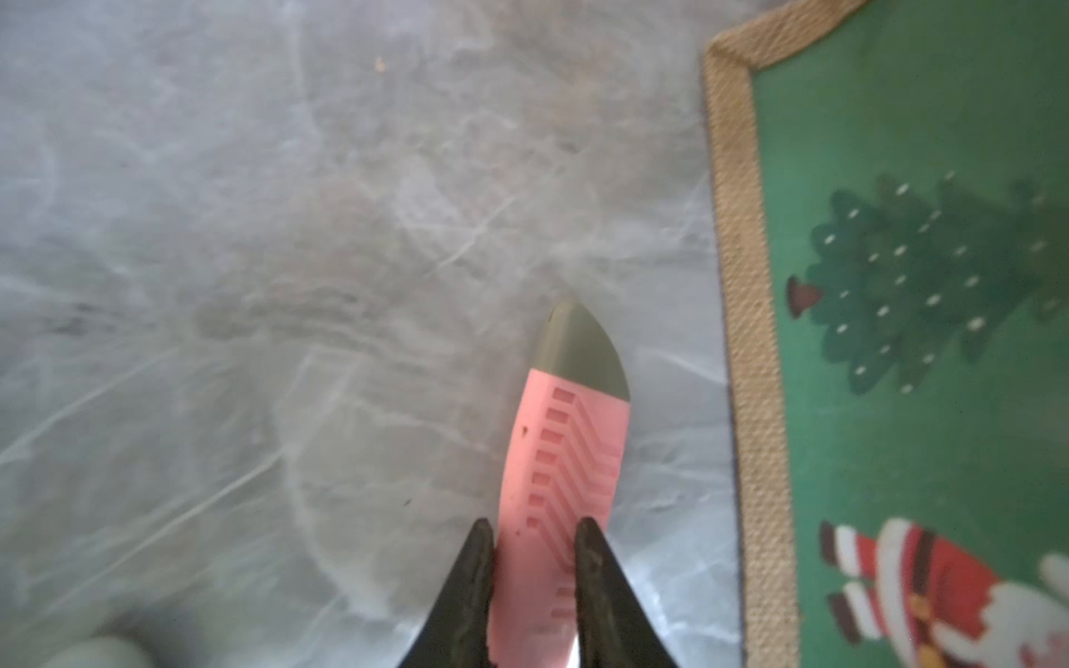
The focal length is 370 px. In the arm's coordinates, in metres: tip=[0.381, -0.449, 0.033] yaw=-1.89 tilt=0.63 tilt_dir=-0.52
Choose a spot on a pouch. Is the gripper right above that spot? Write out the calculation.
Pouch: at (926, 405)
Going straight down, the gripper lands at: (532, 541)
Offset right in the image ≈ 0.099 m
Offset up in the image ≈ 0.032 m
Image right, in the arm's axes = (cos(yaw), sin(yaw)) = (cos(-1.89), sin(-1.89)) = (-0.314, -0.949)
Image up, in the arm's axes = (-sin(yaw), cos(yaw)) = (0.949, -0.314)
Move = offset right × image right + offset up × image up = 0.099 × (-0.314, -0.949) + 0.032 × (0.949, -0.314) = (-0.001, -0.104) m
Target = tip + move = (0.381, -0.449) + (-0.001, -0.104) = (0.380, -0.553) m
Distance to move = √((-0.001)² + (-0.104)²) = 0.104 m
Lined up (within 0.02 m)? 0.104 ≥ 0.02, so no
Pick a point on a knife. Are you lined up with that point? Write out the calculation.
Knife: at (569, 440)
Going straight down, the gripper lands at: (532, 541)
Offset right in the image ≈ 0.009 m
Offset up in the image ≈ 0.024 m
Image right, in the arm's axes = (cos(yaw), sin(yaw)) = (cos(-1.89), sin(-1.89)) = (-0.314, -0.949)
Image up, in the arm's axes = (-sin(yaw), cos(yaw)) = (0.949, -0.314)
Move = offset right × image right + offset up × image up = 0.009 × (-0.314, -0.949) + 0.024 × (0.949, -0.314) = (0.020, -0.016) m
Target = tip + move = (0.381, -0.449) + (0.020, -0.016) = (0.401, -0.465) m
Distance to move = √(0.020² + (-0.016)²) = 0.026 m
Lined up (within 0.02 m)? 0.026 ≥ 0.02, so no
